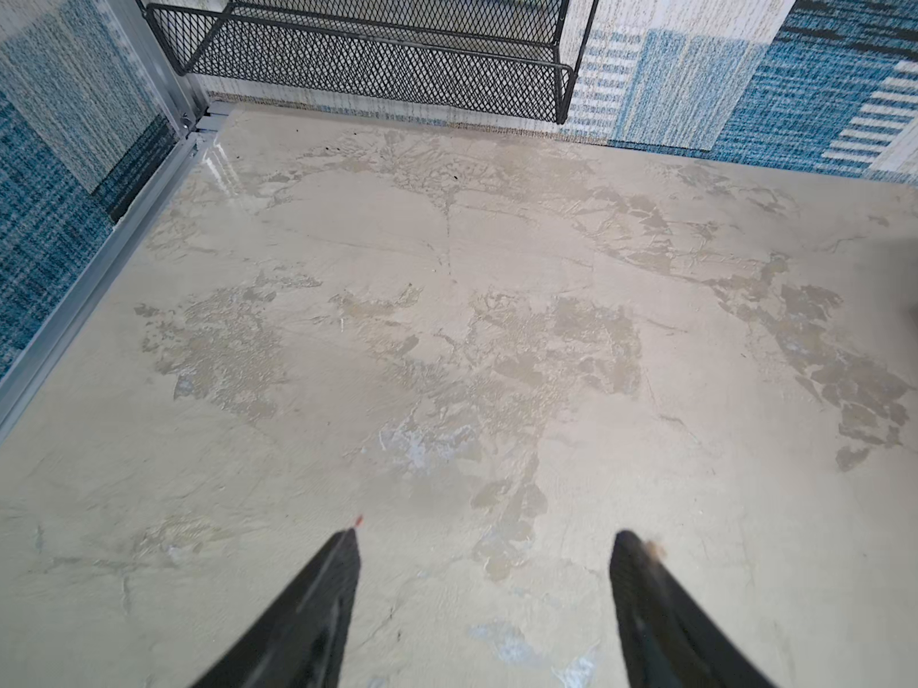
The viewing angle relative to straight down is 31 deg.
